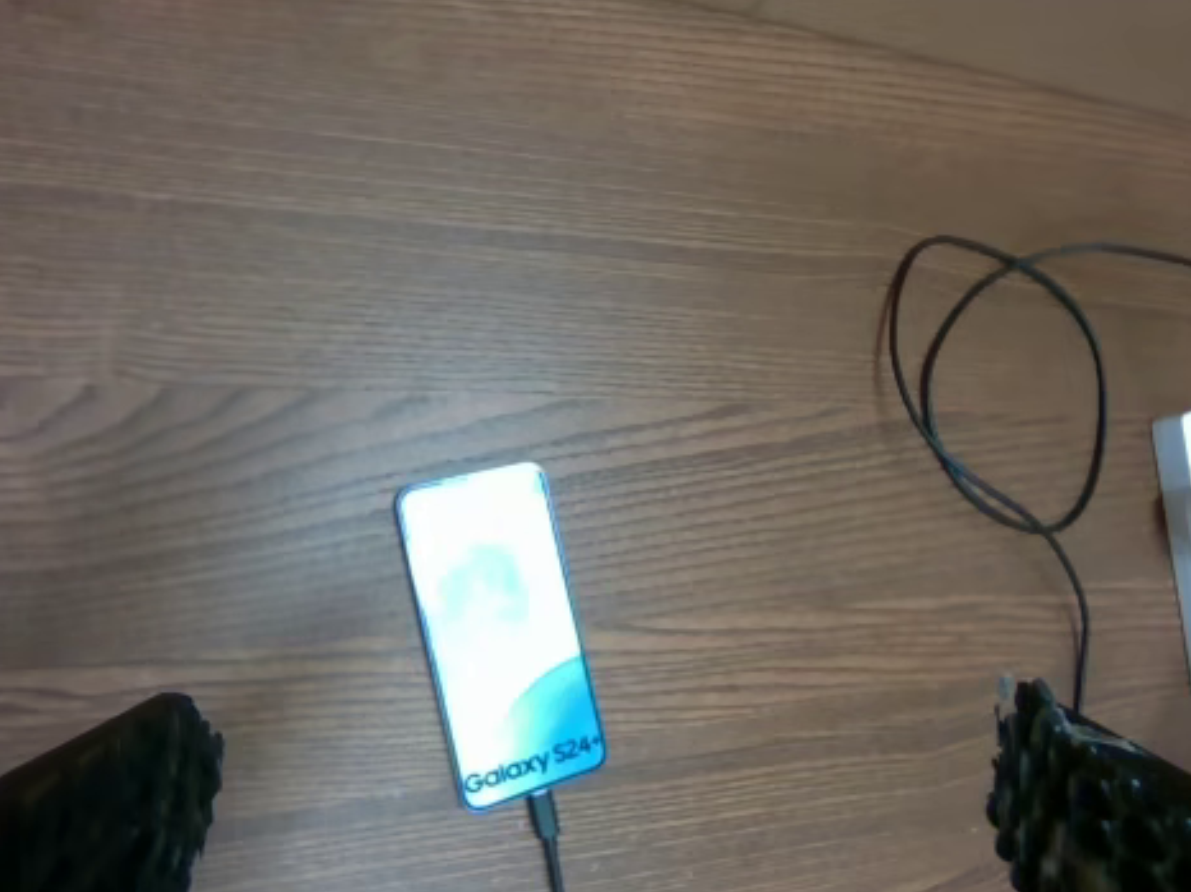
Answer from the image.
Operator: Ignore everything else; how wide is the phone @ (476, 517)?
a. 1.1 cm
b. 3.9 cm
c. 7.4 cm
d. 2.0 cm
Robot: c.
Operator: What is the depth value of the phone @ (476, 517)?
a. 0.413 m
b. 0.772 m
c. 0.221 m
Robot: a.
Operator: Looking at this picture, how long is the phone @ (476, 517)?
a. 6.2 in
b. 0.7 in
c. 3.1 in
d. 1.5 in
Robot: a.
